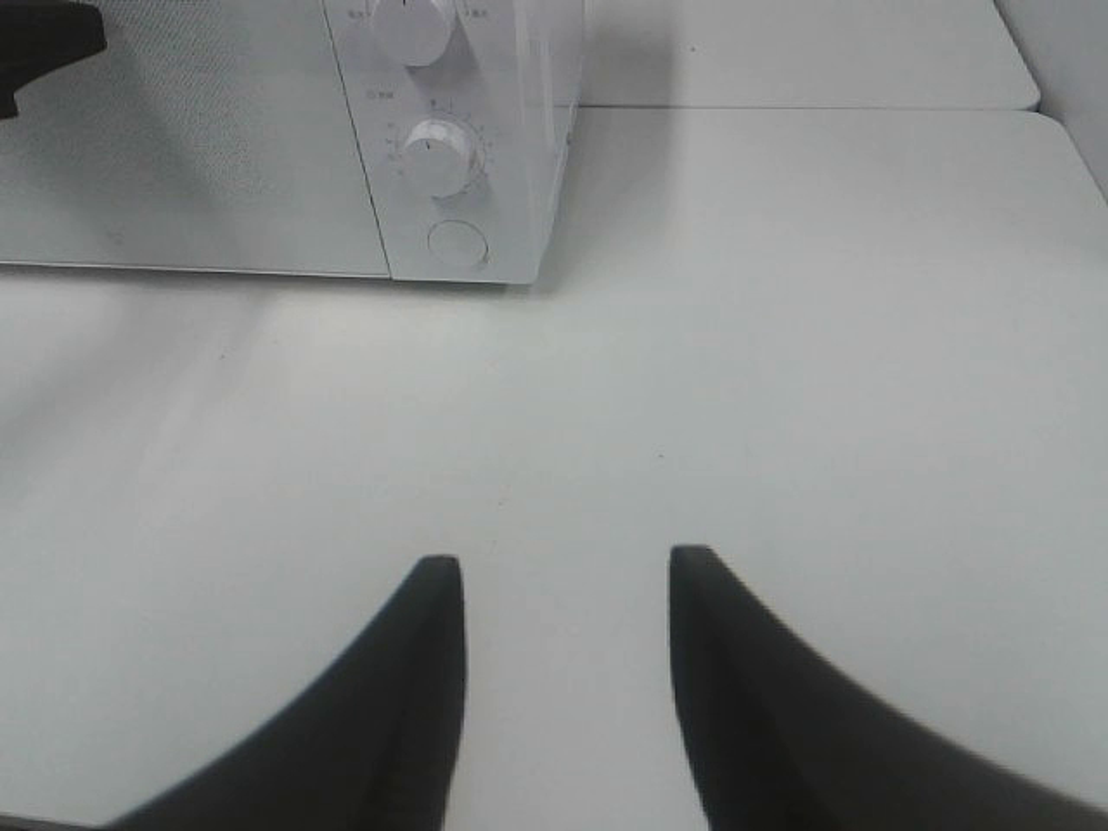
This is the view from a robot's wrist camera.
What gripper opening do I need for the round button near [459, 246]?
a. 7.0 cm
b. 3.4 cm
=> b.
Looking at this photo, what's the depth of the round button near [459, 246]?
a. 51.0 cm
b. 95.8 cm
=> a.
